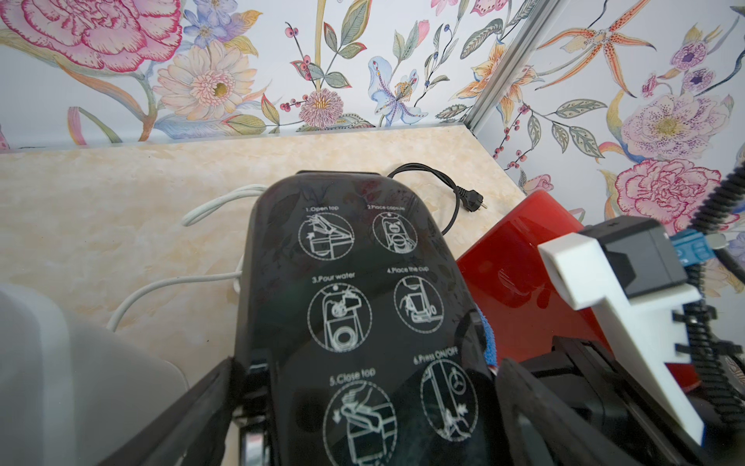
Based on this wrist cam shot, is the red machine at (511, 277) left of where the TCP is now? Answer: no
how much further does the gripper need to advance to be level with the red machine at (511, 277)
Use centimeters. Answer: about 15.4 centimeters
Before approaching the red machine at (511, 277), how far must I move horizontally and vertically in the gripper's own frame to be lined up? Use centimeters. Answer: right 14.6 centimeters, then down 7.6 centimeters
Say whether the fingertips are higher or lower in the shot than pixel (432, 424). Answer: higher
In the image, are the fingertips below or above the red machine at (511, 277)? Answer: below
